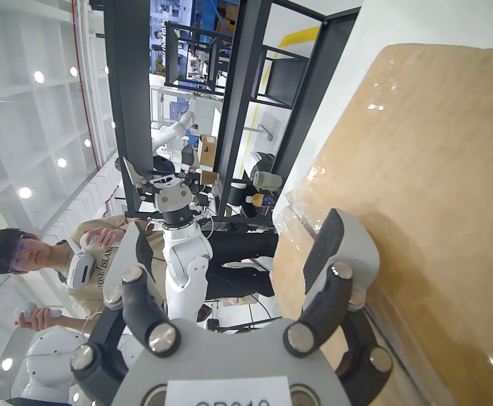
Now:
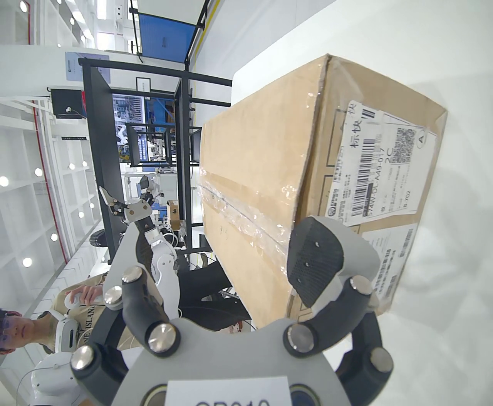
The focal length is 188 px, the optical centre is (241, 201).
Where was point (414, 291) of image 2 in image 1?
out of view
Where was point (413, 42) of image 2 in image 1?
out of view
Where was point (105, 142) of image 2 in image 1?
[129, 48]
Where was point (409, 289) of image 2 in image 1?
out of view
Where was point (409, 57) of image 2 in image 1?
out of view
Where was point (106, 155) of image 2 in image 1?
[128, 70]
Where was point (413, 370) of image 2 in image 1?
out of view
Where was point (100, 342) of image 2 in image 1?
on the gripper
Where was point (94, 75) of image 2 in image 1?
out of view
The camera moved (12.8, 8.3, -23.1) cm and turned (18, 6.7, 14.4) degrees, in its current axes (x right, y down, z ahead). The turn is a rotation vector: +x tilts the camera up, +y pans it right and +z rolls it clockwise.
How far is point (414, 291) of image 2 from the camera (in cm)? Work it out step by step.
In image 1: out of view, so can't triangulate
Depth by eye ≈ 19.3 cm
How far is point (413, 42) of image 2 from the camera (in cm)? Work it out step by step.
In image 1: out of view, so can't triangulate
Depth by eye ≈ 16.6 cm
